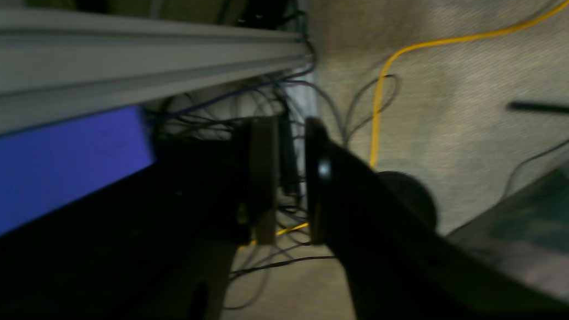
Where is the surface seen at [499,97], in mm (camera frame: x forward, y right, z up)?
(577, 420, 123)

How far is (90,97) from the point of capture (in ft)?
0.611

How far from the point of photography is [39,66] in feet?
0.526

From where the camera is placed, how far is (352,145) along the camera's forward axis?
700 mm

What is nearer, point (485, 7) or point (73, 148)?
point (73, 148)

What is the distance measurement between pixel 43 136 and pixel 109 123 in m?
0.034

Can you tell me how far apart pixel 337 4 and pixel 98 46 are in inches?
21.25

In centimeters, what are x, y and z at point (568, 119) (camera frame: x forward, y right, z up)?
(55.3, 53.6, 7.7)

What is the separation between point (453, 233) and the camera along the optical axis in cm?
68.6

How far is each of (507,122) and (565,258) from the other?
10.19 inches

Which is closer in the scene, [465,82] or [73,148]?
[73,148]

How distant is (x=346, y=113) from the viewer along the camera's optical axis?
679mm

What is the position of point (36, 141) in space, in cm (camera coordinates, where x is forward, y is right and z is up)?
(15.6, -12.8, 1.0)

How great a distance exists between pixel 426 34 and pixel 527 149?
30.6cm

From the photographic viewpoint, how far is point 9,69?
0.148 metres

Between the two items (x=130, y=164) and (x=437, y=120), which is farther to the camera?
(x=437, y=120)

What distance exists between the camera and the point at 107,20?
196 millimetres

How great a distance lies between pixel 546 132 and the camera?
1.878ft

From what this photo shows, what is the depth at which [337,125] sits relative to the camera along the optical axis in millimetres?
695

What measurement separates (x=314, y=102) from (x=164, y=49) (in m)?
0.481

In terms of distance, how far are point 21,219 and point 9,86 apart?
6.6cm
